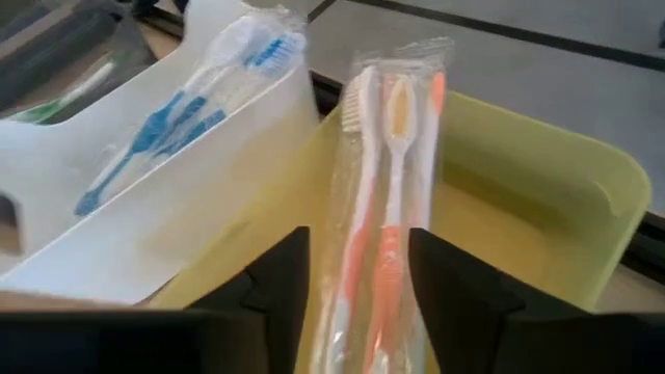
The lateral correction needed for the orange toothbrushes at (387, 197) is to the right.
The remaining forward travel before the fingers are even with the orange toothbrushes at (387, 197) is four centimetres.
